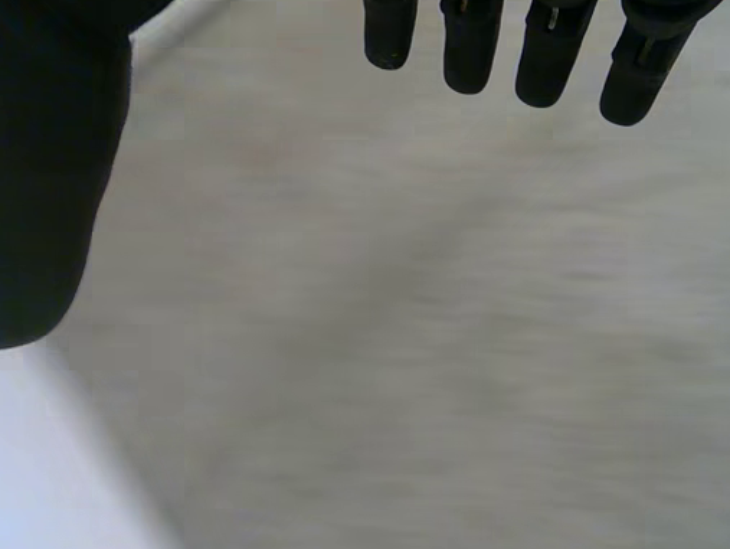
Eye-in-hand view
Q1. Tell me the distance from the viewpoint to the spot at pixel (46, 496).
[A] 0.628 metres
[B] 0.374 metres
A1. [A] 0.628 metres

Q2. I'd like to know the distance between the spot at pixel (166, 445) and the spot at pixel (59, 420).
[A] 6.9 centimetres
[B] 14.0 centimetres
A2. [B] 14.0 centimetres

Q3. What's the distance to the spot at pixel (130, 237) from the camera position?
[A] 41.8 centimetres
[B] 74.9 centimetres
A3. [B] 74.9 centimetres

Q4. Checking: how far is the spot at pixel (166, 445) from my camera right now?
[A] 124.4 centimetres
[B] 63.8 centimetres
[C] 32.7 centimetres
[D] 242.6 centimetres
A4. [B] 63.8 centimetres

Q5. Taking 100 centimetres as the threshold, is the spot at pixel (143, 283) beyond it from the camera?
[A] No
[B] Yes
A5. [A] No

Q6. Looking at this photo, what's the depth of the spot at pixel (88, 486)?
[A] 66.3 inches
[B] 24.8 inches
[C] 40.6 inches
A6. [B] 24.8 inches

